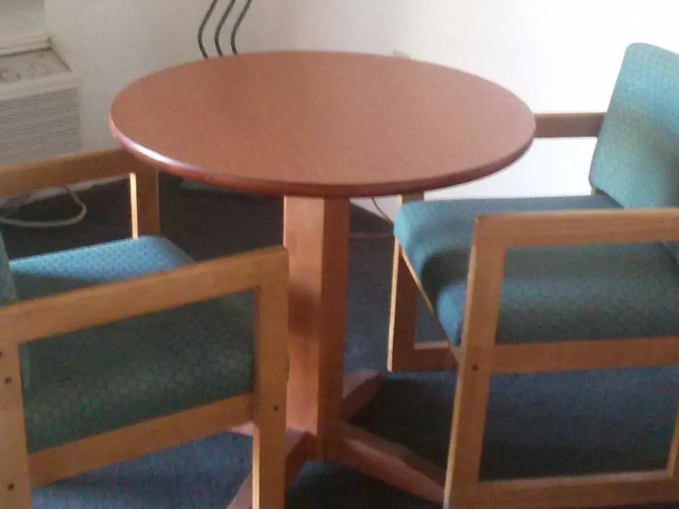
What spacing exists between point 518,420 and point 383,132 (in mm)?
798

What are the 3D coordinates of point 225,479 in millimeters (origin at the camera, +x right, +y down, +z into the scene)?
(-227, 444, 2115)

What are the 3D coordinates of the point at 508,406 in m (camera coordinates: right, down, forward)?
(0.37, 0.34, 2.36)

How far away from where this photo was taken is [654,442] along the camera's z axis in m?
2.26

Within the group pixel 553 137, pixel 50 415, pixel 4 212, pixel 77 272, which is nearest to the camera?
pixel 50 415

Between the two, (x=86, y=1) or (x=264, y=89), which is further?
(x=86, y=1)

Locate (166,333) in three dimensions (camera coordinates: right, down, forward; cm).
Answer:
(-28, 13, 169)

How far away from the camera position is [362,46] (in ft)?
10.4

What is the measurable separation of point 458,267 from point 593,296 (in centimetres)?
25

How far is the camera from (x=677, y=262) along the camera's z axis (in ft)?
6.49

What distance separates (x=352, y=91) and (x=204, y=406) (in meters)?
0.73

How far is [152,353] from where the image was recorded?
1.64 m

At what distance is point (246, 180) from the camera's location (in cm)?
164

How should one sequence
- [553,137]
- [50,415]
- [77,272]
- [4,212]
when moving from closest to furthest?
[50,415] → [77,272] → [553,137] → [4,212]

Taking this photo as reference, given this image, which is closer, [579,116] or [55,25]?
[579,116]

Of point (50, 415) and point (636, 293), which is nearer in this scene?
point (50, 415)

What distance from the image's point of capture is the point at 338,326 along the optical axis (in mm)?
2046

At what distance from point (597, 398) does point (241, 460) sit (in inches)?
32.2

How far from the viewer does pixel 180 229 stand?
3.13 m

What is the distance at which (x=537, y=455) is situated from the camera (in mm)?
2199

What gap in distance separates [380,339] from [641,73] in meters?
0.90

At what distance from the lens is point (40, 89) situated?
3000 mm

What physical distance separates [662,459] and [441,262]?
2.17 ft
